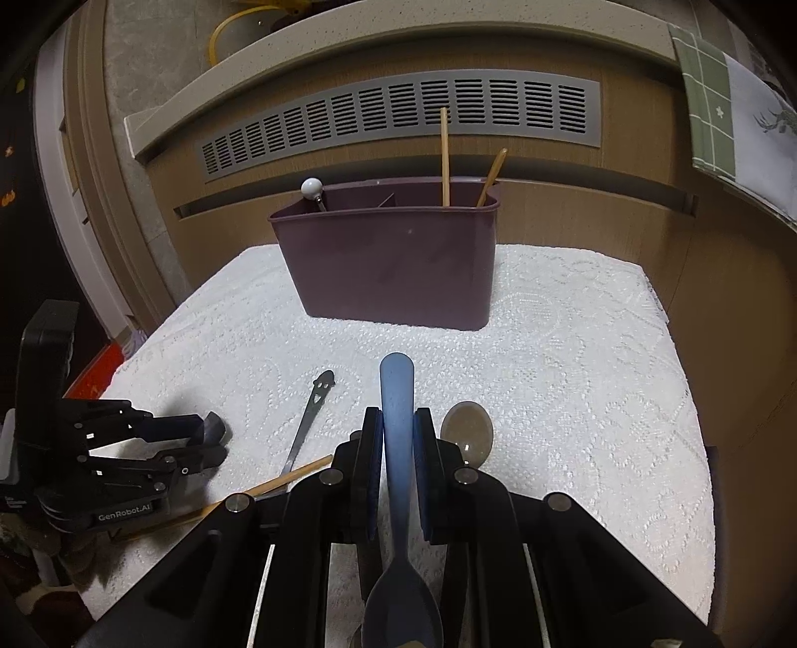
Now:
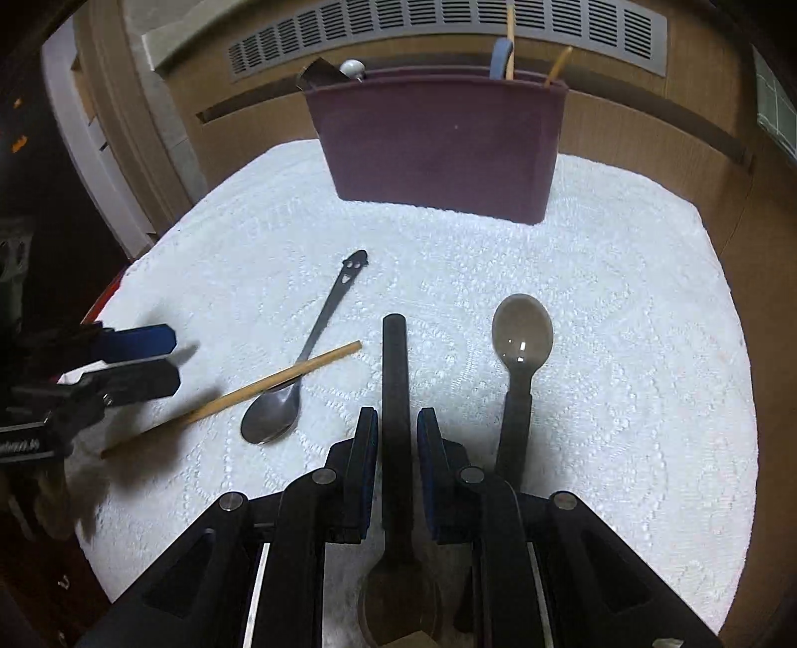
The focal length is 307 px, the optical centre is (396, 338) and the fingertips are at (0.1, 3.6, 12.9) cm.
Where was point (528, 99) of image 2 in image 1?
[464, 222]
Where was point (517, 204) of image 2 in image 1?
[462, 314]
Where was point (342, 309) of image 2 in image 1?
[316, 427]
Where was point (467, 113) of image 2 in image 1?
[413, 237]
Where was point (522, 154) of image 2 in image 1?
[463, 270]
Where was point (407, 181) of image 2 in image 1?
[365, 298]
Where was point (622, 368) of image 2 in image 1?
[559, 452]
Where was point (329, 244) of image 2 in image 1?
[300, 364]
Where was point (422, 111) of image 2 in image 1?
[373, 240]
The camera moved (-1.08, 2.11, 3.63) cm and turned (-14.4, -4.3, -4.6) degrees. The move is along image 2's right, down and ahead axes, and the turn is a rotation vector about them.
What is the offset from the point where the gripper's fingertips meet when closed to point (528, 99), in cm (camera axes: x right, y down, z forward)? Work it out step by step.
Match in image 1: (464, 222)
Lens distortion: too large to triangulate
Depth by eye ~ 12.4 cm
Right of the camera ~ 7.5 cm
Down from the camera ~ -13.7 cm
Offset = (right, down, depth) - fingertips = (7.5, -13.7, 12.4) - (0.1, 3.6, 12.9) = (7.4, -17.3, -0.5) cm
Between the fingers? no
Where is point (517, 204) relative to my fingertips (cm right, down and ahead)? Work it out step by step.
Match in image 1: (462, 314)
Lens distortion: too large to triangulate
Depth by eye ~ 18.8 cm
Right of the camera ~ 8.4 cm
Down from the camera ~ -9.4 cm
Offset = (right, down, depth) - fingertips = (8.4, -9.4, 18.8) - (0.1, 3.6, 12.9) = (8.3, -13.0, 5.9) cm
Between the fingers? no
